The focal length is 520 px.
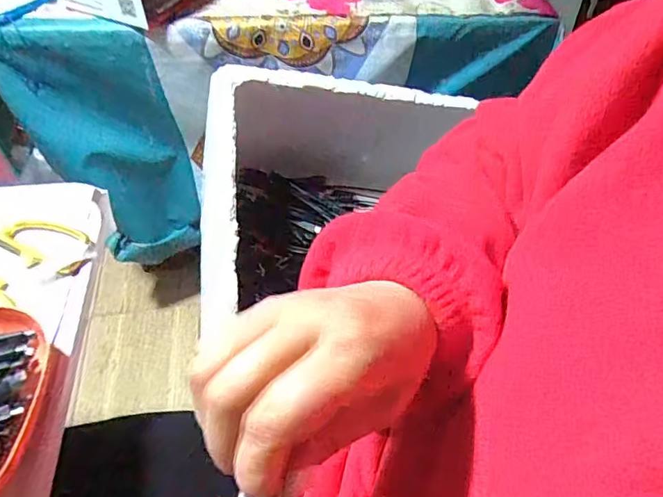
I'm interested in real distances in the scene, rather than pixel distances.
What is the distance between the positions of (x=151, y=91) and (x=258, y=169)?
162 millimetres

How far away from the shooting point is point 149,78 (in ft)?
2.183

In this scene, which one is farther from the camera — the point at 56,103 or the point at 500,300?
the point at 56,103

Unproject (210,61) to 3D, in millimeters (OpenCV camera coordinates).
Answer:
(-144, -227, 646)

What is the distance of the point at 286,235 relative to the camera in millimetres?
628

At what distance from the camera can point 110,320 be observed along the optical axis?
993 millimetres

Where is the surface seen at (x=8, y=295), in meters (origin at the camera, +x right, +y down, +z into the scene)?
(-0.232, 0.034, 0.413)

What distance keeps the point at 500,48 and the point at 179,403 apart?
0.731 m

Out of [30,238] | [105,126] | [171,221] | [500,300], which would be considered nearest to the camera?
[500,300]

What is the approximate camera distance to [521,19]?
0.641 metres

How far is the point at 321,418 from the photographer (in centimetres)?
19.6

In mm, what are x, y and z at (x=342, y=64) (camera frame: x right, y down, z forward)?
(17, -240, 675)

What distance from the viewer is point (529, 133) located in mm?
304

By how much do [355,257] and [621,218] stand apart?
14.2 centimetres

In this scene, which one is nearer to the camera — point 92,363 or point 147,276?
point 92,363

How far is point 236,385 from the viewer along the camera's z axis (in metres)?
0.200

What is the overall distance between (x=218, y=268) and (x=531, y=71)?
53.6cm

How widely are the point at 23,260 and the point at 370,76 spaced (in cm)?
45.7

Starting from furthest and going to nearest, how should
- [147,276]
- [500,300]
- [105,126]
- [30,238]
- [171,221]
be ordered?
[147,276]
[171,221]
[105,126]
[30,238]
[500,300]

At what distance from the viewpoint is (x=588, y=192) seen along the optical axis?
24.3 cm

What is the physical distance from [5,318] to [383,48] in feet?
1.627

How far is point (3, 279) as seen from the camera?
0.422 meters

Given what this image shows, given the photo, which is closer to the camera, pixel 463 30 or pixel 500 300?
pixel 500 300
